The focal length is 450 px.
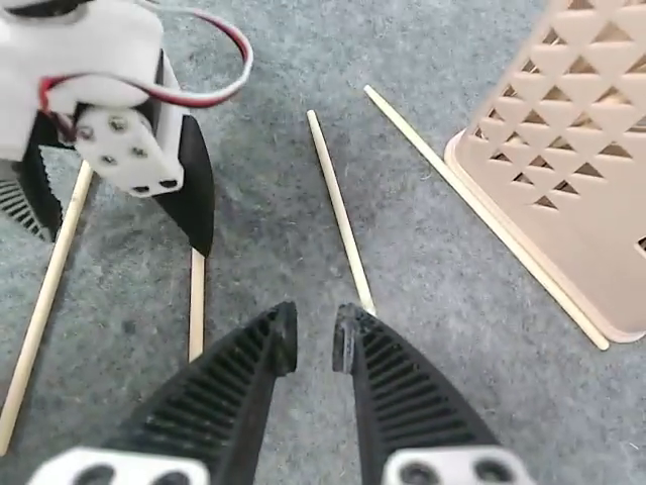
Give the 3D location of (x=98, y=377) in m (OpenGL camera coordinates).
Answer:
(-0.100, -0.057, -0.194)

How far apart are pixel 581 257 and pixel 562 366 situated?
0.182 feet

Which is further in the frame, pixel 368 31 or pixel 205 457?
pixel 368 31

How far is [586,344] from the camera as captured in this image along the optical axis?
23.4 centimetres

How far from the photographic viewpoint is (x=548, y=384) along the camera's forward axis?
223 mm

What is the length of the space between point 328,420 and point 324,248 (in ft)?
0.27

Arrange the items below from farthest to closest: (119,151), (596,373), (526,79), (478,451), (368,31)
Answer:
(368,31), (596,373), (526,79), (119,151), (478,451)

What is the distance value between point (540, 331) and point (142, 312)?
0.19 meters

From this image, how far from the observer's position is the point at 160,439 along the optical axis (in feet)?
0.26

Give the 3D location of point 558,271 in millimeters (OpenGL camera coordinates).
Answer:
(117, -15, -237)

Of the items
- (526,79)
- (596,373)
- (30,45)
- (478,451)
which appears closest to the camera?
(478,451)

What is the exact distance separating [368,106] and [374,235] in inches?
3.21

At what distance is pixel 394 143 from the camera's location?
0.26 metres

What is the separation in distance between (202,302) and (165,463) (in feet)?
0.46

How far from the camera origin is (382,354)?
0.363 ft

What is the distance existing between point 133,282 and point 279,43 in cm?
16.1

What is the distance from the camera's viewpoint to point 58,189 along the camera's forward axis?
0.722 ft

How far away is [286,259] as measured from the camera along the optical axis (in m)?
0.23

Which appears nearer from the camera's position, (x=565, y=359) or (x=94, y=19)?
(x=94, y=19)

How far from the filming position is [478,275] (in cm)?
23.8

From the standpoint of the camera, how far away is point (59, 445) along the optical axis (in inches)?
7.23

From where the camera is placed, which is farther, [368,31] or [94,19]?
[368,31]

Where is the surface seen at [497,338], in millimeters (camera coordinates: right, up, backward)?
(82, -48, -227)
